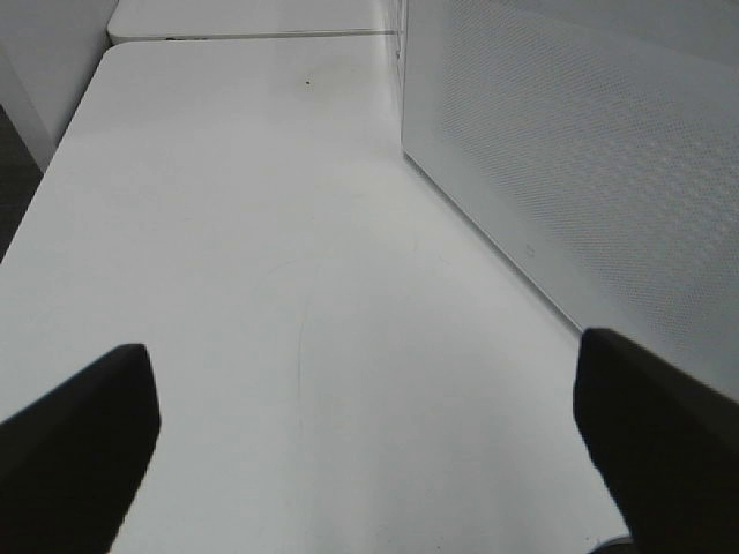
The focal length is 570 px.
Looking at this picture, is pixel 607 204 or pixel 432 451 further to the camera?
pixel 432 451

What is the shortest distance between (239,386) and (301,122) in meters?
0.30

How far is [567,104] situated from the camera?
332 millimetres

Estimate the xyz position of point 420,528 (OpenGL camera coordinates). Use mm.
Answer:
(31, -160, -333)

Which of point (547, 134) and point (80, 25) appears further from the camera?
point (80, 25)

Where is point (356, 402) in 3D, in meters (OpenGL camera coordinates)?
(-0.008, -0.102, -0.385)

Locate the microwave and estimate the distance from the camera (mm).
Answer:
(576, 173), 346 mm

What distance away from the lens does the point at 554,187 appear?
1.211 ft

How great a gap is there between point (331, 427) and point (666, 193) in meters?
0.24

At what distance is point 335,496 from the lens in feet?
1.13

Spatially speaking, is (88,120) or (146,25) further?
(146,25)

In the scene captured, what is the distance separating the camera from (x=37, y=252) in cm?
48.3

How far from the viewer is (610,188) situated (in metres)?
0.33

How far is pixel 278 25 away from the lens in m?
0.73

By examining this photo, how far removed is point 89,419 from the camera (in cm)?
9.5

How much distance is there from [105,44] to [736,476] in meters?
0.81

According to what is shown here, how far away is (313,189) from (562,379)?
0.882ft

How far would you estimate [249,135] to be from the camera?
0.58 metres
